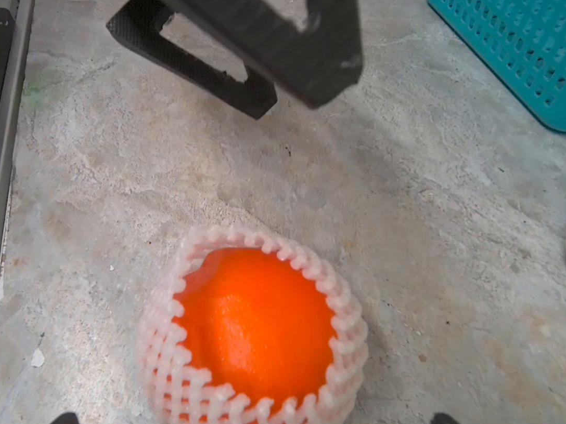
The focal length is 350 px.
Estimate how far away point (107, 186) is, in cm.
23.6
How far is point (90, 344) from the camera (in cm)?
18.3
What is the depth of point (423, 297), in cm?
19.6
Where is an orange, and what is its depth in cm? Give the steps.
Pixel: (258, 326)
Edge pixels: (185, 288), (327, 366)
Apparent size = √((327 - 185)² + (366 - 288)²) = 162 px
Physical size ≈ 5.5 cm
Depth = focal length × physical size / apparent size = 350 × 5.5 / 162 = 11.9 cm
